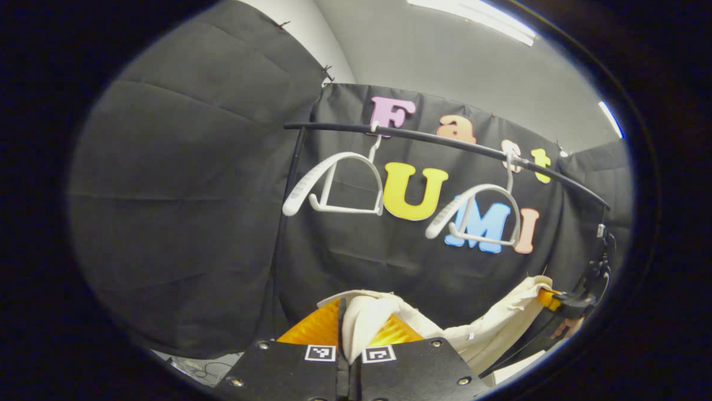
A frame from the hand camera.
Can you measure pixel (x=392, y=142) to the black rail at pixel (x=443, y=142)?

approx. 751 millimeters

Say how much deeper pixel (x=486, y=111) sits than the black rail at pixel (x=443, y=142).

approx. 637 millimeters

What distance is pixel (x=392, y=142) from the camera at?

approx. 1021 millimeters

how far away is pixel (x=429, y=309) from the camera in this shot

approx. 861 millimeters

